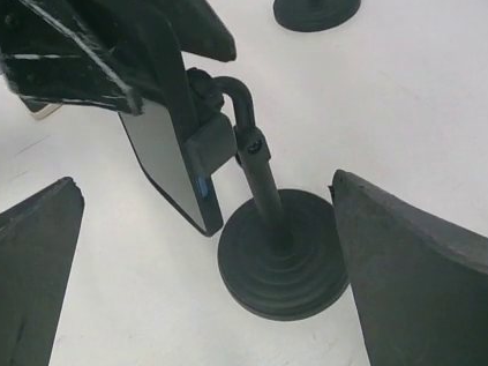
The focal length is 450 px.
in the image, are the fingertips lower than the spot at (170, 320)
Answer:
No
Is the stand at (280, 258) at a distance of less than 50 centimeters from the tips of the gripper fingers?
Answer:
Yes
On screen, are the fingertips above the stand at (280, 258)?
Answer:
Yes
